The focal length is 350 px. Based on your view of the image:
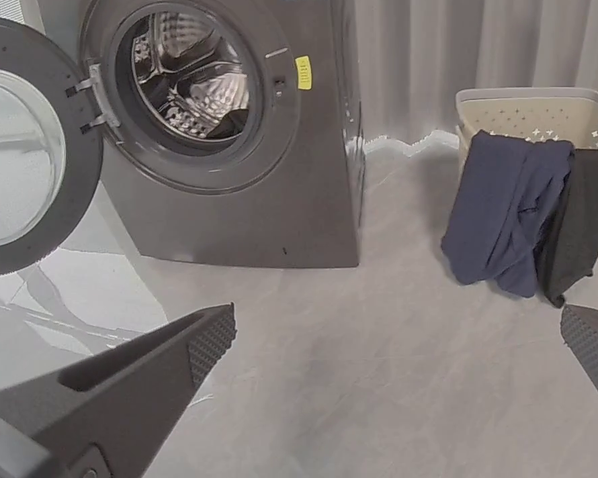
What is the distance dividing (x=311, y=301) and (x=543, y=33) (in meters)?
1.018

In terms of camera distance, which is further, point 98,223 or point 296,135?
point 98,223

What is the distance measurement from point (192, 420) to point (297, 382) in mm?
210

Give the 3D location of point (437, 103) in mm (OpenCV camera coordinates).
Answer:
(478, -462, 1085)

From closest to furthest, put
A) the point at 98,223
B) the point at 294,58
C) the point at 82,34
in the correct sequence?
1. the point at 294,58
2. the point at 82,34
3. the point at 98,223

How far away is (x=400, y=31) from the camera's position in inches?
34.98

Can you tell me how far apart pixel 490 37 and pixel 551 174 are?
626mm

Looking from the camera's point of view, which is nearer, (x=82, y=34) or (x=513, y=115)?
(x=82, y=34)

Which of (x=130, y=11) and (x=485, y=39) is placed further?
(x=485, y=39)

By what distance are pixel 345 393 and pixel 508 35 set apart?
3.528 ft

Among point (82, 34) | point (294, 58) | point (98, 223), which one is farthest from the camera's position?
point (98, 223)

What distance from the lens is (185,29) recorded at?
799mm

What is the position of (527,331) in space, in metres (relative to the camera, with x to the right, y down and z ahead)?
(0.437, 0.212, 0.618)

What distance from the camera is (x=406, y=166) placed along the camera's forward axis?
43.10 inches

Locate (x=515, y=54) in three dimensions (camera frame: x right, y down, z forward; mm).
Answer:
(675, -562, 851)

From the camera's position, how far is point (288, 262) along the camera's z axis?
854mm

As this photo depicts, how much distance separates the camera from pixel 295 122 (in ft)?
1.916

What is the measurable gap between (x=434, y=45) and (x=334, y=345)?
0.914m

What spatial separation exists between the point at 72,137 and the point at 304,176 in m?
0.458

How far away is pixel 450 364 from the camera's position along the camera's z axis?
62.5 cm

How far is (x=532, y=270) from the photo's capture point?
22.98 inches

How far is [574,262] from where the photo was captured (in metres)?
0.557

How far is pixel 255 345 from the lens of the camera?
754mm
